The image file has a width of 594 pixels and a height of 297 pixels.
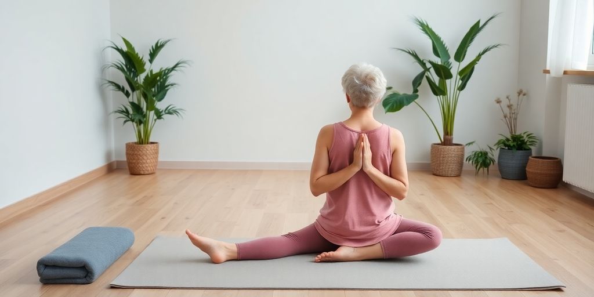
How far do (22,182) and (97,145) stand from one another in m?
1.26

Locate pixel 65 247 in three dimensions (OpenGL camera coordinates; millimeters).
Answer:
(-952, -409, -2457)

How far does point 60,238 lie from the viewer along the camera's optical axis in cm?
300

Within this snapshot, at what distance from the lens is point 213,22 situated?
16.6 ft

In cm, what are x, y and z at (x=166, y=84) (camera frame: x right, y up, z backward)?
(-111, 54, -506)

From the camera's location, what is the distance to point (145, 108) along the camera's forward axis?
201 inches

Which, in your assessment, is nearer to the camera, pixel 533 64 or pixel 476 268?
pixel 476 268

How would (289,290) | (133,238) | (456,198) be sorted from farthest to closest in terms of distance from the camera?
1. (456,198)
2. (133,238)
3. (289,290)

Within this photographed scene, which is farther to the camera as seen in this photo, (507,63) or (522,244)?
(507,63)

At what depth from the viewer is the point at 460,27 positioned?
5.00 m

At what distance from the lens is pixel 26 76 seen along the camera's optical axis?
367 centimetres

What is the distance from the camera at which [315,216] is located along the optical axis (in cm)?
348

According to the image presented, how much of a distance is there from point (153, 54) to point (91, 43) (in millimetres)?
481

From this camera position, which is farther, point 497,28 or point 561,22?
point 497,28

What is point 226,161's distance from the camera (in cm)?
520

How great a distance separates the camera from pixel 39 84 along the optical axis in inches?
151

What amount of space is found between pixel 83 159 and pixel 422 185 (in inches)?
101

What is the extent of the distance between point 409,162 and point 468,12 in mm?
1346

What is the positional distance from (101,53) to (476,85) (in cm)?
314

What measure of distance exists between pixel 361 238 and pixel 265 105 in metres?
2.79

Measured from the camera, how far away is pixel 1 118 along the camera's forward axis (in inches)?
133

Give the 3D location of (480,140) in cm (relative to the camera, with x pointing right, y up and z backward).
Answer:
(157, 7, -512)

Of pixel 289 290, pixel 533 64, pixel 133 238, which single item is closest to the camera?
pixel 289 290
